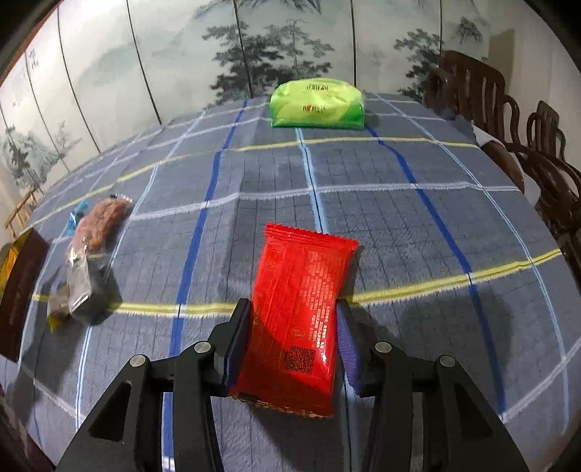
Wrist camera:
the depth at the spot at (427, 90) (m)?
0.829 meters
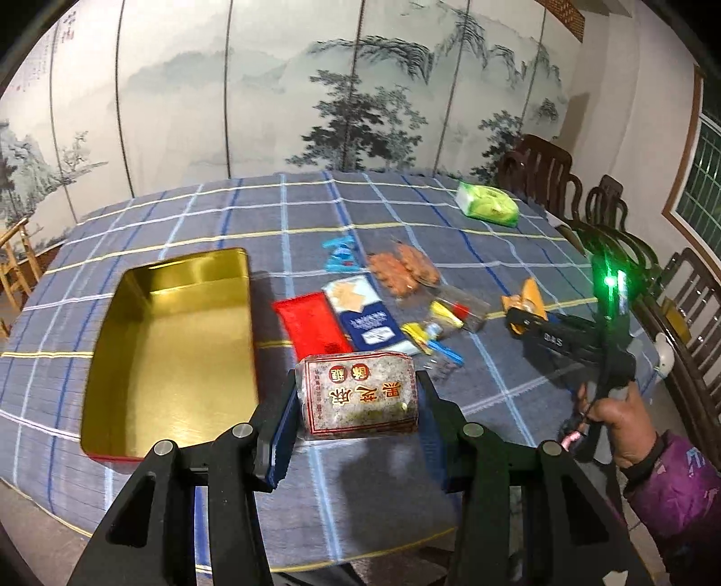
the depth at the spot at (551, 120) (m)?
1.128 meters
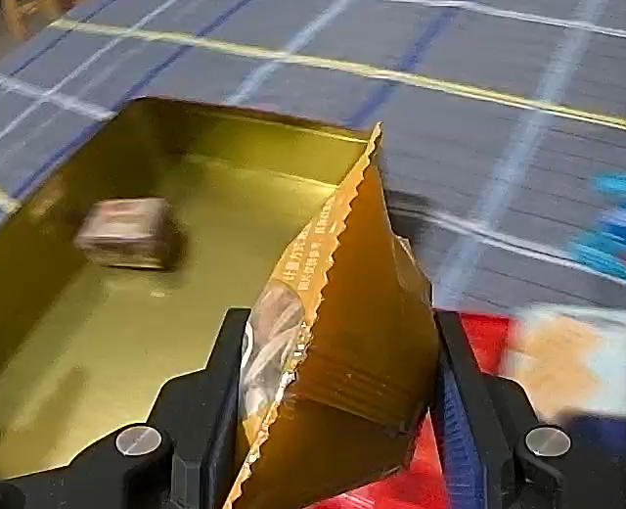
the depth at the spot at (355, 137) (m)?
0.291 meters
